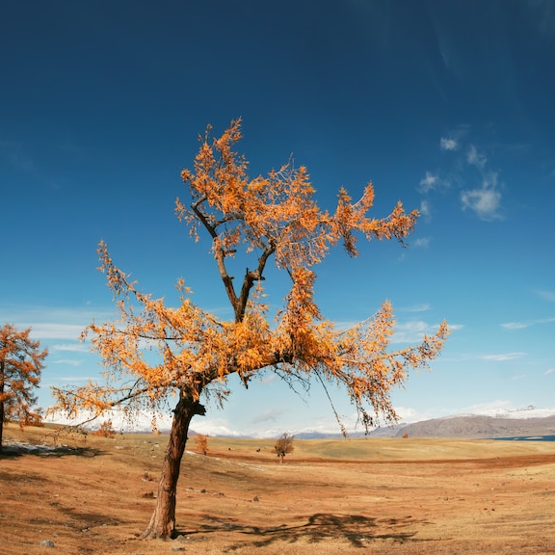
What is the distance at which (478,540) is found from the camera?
1460 centimetres

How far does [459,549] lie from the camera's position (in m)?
13.4

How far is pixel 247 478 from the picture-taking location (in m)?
43.1

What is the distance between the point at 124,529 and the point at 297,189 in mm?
13304

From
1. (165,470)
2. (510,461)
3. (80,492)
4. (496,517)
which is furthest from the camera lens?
(510,461)

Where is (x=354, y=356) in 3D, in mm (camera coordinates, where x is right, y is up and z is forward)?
(2188, -2274, 13561)

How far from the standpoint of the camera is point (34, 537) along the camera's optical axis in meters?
13.4

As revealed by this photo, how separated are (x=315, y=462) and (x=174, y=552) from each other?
219 feet

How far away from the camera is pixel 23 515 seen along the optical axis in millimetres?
18035

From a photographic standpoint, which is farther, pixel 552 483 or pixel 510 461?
pixel 510 461

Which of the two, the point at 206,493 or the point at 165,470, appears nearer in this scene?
the point at 165,470

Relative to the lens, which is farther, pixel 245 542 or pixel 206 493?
pixel 206 493

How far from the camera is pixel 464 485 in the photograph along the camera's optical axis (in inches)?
1599

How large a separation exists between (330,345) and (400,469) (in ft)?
181

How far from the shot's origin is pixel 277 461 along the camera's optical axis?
6966 centimetres

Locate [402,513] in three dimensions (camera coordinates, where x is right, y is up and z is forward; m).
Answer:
(6.24, -11.79, 23.67)

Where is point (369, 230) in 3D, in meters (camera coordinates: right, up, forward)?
(3.01, 1.53, 15.56)

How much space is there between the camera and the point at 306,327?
42.1ft

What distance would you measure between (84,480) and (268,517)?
15208 mm

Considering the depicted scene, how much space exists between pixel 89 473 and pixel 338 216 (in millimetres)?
28802

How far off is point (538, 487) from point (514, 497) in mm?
7010

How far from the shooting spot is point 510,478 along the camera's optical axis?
43.9 metres

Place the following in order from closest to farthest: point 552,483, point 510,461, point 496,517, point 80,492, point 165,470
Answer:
point 165,470
point 496,517
point 80,492
point 552,483
point 510,461
